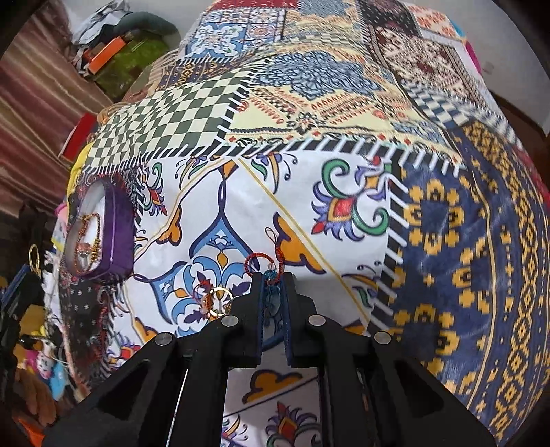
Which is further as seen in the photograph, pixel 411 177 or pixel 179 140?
pixel 179 140

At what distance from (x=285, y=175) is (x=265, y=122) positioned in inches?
1.92

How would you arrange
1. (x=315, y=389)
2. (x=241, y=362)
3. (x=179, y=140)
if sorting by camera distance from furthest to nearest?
(x=179, y=140) > (x=315, y=389) > (x=241, y=362)

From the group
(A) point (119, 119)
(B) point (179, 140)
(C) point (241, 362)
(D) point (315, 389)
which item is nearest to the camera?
(C) point (241, 362)

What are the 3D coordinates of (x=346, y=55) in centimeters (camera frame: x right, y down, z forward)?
(10.0, -21.9, 19.1)

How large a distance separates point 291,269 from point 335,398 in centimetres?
7.9

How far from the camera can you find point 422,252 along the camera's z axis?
93mm

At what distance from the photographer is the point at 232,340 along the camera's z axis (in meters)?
0.070

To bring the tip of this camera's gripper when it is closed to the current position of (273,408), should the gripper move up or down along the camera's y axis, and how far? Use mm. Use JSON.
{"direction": "down", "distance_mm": 75}

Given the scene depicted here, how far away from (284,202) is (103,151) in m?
0.267

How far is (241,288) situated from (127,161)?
0.177 meters

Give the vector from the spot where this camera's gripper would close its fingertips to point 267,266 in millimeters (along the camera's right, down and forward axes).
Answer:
(-1, -14, -8)

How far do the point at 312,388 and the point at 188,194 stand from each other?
0.470 ft

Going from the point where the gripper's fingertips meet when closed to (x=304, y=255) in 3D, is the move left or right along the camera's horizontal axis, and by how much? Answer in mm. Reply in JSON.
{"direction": "right", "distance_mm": 19}

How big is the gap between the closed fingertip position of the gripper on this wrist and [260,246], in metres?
0.027

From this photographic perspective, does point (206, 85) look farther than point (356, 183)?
Yes

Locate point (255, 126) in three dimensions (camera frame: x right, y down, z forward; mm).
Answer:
(-9, -70, 136)

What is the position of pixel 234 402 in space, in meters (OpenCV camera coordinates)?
(-0.022, 0.115, 0.103)

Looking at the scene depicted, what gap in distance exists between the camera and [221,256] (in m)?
0.130

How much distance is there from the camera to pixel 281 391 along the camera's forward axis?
3.95 inches

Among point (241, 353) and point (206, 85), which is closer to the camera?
point (241, 353)

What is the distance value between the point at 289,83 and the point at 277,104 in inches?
1.53

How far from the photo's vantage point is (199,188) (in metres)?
0.130

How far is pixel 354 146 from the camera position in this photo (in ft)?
0.349

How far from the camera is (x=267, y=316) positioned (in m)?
0.118

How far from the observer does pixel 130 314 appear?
0.452 ft

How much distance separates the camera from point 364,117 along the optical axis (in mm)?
121
